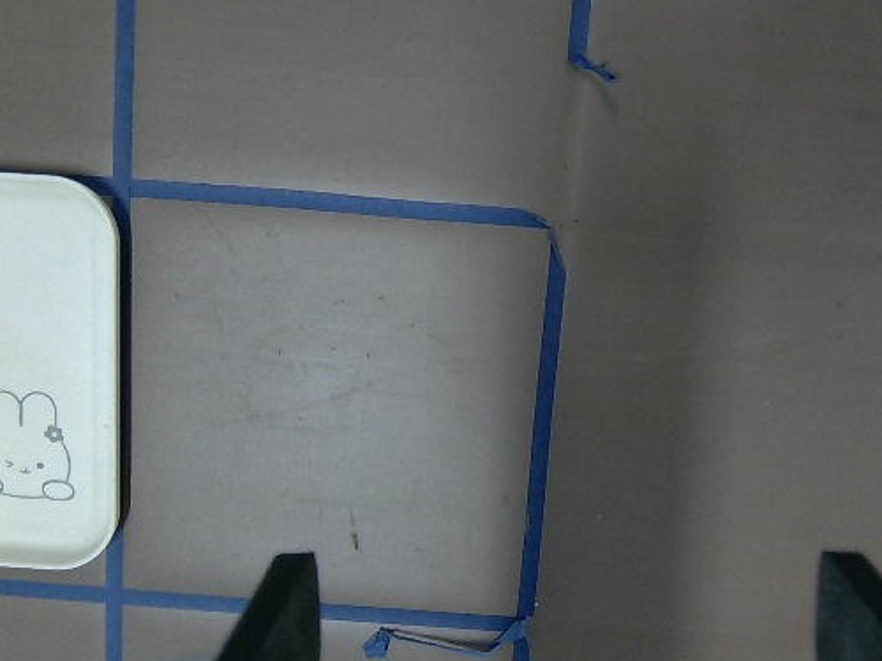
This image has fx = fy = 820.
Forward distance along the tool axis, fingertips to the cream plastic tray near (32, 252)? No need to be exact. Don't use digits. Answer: twenty-nine centimetres
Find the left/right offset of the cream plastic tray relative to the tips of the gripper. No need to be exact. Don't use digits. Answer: left: twenty-eight centimetres
